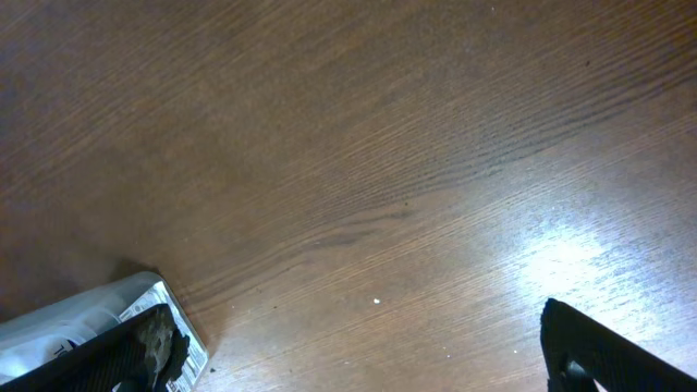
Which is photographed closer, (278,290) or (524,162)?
(524,162)

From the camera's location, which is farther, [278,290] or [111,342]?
[278,290]

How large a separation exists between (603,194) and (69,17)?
429mm

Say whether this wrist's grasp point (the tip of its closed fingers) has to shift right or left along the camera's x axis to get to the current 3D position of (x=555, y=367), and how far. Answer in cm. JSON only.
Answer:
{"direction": "right", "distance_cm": 5.1}

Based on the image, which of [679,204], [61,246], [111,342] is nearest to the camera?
[111,342]

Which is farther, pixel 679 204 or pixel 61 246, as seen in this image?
pixel 61 246

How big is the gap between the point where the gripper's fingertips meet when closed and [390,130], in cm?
19.6

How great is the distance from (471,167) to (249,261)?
20.1cm

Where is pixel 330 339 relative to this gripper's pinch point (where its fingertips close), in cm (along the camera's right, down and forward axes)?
(-1.3, 9.9, 23.1)

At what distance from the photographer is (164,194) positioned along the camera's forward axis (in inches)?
11.79

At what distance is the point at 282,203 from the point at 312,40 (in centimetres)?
12.7

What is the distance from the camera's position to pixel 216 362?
345 millimetres

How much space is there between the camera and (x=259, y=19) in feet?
0.835

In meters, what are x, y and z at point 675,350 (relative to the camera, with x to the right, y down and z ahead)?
(0.282, 0.133, 0.300)

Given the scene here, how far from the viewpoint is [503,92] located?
0.254m

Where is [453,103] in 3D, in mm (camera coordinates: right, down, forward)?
(80, -67, 260)

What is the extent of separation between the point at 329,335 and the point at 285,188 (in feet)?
0.471

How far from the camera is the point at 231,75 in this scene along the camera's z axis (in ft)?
0.877

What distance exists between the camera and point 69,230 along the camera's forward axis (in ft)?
1.042

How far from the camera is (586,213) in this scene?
0.898 feet

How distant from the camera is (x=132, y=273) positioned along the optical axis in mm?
325

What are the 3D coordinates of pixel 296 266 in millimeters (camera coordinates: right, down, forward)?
(-42, 62, 308)

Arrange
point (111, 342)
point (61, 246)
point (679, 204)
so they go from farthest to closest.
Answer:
point (61, 246) → point (679, 204) → point (111, 342)

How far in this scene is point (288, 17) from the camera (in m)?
0.253

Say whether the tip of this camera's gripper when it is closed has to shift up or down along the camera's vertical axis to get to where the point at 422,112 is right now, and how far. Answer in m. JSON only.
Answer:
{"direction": "up", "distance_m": 0.096}

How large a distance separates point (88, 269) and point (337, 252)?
0.773 feet

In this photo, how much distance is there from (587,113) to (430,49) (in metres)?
0.123
